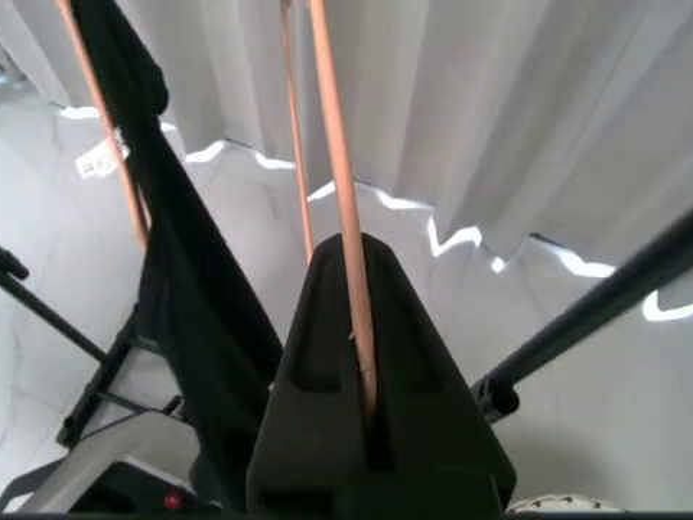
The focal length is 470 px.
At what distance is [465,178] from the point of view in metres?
1.182

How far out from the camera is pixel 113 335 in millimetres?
1167

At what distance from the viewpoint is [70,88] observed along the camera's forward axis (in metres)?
1.426

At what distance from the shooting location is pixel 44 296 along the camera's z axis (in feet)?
3.919

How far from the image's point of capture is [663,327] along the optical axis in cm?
131.8

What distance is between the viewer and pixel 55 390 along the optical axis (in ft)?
3.553

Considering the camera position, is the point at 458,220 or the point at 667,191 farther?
the point at 458,220

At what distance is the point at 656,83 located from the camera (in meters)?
0.867

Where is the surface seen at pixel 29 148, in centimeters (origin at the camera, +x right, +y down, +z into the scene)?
(-103.2, -36.5, 143.0)

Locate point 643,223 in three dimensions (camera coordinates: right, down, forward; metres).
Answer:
(0.706, -0.088, 1.157)

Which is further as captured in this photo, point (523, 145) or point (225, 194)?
point (225, 194)

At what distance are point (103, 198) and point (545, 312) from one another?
1317 mm

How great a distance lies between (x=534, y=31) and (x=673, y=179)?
18.33 inches

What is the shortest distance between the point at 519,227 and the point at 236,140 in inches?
34.19

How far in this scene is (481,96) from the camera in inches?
39.51

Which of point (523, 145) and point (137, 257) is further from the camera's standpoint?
point (137, 257)

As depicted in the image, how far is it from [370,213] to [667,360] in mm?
880

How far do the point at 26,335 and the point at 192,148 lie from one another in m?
0.711

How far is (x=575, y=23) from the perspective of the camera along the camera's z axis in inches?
32.26

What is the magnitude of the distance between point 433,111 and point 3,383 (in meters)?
1.232

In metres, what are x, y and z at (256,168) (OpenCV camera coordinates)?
(-0.285, -0.290, 1.455)
